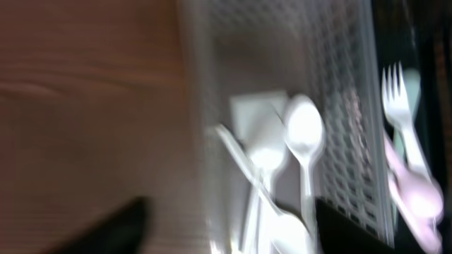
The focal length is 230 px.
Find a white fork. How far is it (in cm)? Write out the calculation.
Location: (396, 106)
Edge pixels: (388, 70), (415, 172)
Size in pixels = √((415 − 388)² + (172 − 70)²) = 106 px
Physical size ≈ 11.2 cm
Distance = focal length × physical size ÷ size in pixels = 230 × 11.2 ÷ 106 = 24.3 cm
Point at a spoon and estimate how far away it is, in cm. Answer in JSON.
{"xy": [304, 123], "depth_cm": 22.8}
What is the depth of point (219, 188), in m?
0.249
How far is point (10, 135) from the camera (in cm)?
24.2
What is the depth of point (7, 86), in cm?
24.2
